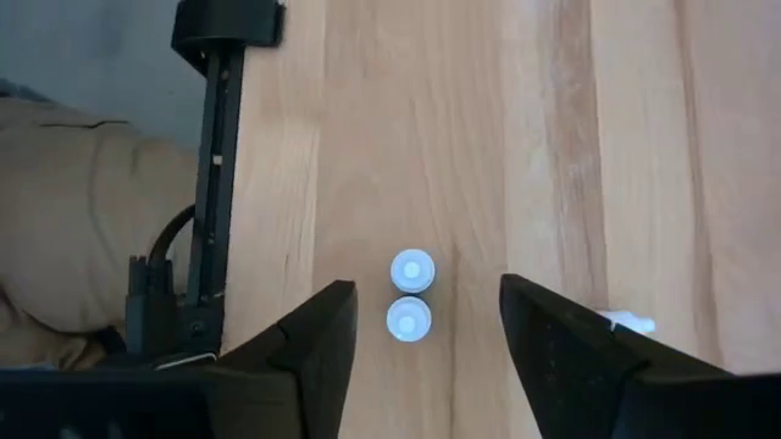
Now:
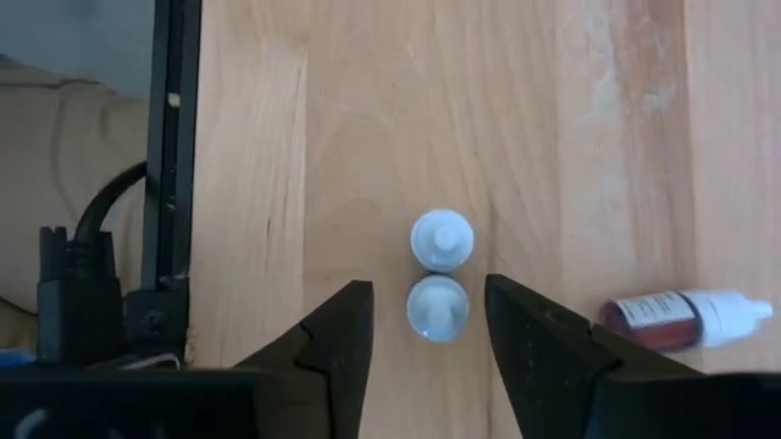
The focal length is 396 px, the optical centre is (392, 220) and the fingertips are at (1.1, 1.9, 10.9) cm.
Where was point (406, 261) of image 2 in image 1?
[387, 285]
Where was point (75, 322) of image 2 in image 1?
[150, 326]
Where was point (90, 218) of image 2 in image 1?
[159, 249]
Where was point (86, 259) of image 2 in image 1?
[156, 280]
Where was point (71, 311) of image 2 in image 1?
[148, 318]
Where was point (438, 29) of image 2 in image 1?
[418, 112]
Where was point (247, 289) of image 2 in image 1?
[268, 306]
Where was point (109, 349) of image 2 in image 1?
[167, 348]
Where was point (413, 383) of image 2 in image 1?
[391, 378]
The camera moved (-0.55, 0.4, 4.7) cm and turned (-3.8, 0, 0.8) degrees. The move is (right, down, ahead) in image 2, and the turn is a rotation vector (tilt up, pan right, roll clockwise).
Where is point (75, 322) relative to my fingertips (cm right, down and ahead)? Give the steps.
Match in image 1: (150, 326)
Lens distortion: small
Corrected for the turn = (150, 326) rotated by (3.8, 0, -0.8) degrees = (155, 302)
Disparity in x = 155 - 75 = 80 px
Pixels from centre = 155 - 392 = -237 px
Depth = (focal length * move right - pixels from centre * move ahead) / disparity = (396 * (-0.55) - (-237) * 4.7) / 80 = (-217.8 - (-1113.9)) / 80 = 896.1 / 80 = 11.2 cm
Right of the camera = (x - centre x) * depth / focal length = (75 - 392) * 11.2 / 396 = -9.0 cm
Down from the camera = (y - centre y) * depth / focal length = (322 - 220) * 11.2 / 396 = 2.9 cm
From the fingertips = (right, down, depth) - fingertips = (-9.0, 2.9, 11.2) - (1.1, 1.9, 10.9) = (-10.1, 1.0, 0.3) cm
Would the fingertips close on that exact spot? no
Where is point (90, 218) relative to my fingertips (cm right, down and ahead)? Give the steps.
Match in image 1: (159, 249)
Lens distortion: small
Corrected for the turn = (159, 249) rotated by (3.8, 0, -0.8) degrees = (160, 226)
Disparity in x = 160 - 90 = 70 px
Pixels from centre = 160 - 392 = -232 px
Depth = (focal length * move right - pixels from centre * move ahead) / disparity = (396 * (-0.55) - (-232) * 4.7) / 70 = (-217.8 - (-1090.4)) / 70 = 872.6 / 70 = 12.5 cm
Right of the camera = (x - centre x) * depth / focal length = (90 - 392) * 12.5 / 396 = -9.5 cm
Down from the camera = (y - centre y) * depth / focal length = (218 - 220) * 12.5 / 396 = -0.1 cm
From the fingertips = (right, down, depth) - fingertips = (-9.5, -0.1, 12.5) - (1.1, 1.9, 10.9) = (-10.6, -2.0, 1.6) cm
Would the fingertips close on that exact spot? no
